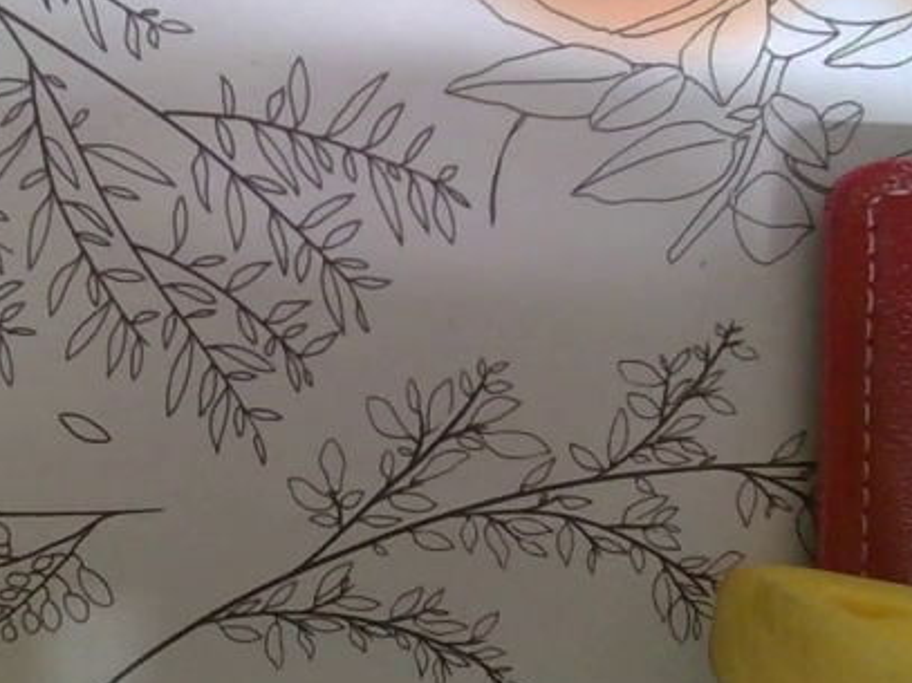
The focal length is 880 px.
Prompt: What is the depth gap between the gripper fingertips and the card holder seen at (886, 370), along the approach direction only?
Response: 0.008 m.

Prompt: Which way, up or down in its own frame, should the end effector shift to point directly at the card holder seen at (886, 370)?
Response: Up.

